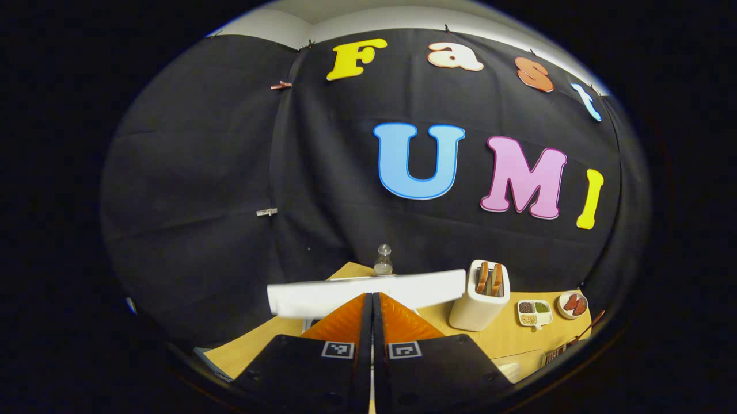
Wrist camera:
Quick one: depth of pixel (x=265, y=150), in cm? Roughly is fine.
71 cm

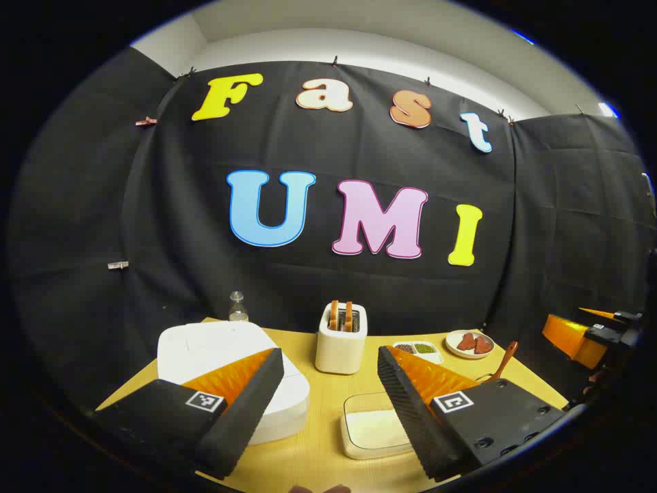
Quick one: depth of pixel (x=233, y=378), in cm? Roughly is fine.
9 cm

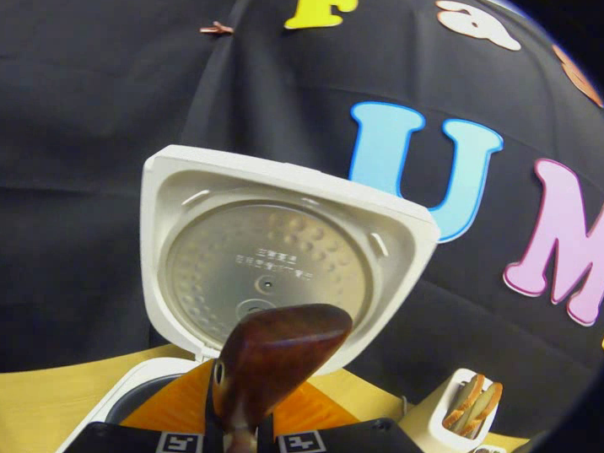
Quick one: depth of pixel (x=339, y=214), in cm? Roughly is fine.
19 cm

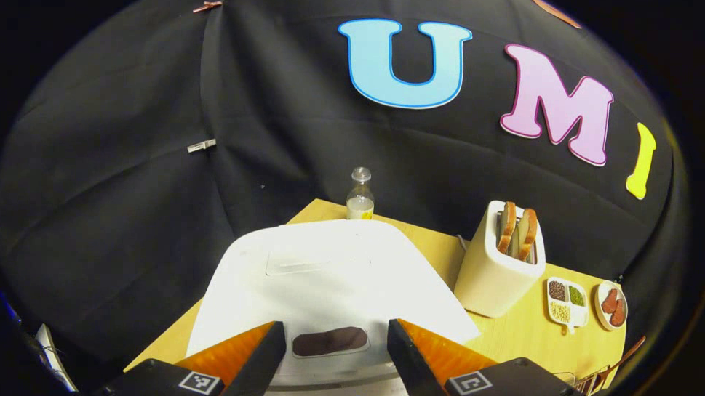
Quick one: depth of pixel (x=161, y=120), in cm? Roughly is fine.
50 cm

